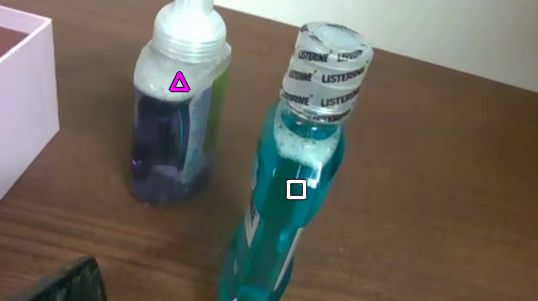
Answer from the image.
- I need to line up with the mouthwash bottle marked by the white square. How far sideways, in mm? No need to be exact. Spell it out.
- Seven millimetres to the left.
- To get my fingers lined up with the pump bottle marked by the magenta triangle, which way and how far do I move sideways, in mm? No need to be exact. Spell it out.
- Seventy-eight millimetres to the left.
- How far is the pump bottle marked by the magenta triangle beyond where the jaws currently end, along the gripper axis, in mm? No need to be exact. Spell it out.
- One hundred sixty-six millimetres.
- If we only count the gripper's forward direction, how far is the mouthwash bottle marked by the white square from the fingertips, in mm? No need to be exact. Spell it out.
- Seventy-nine millimetres.
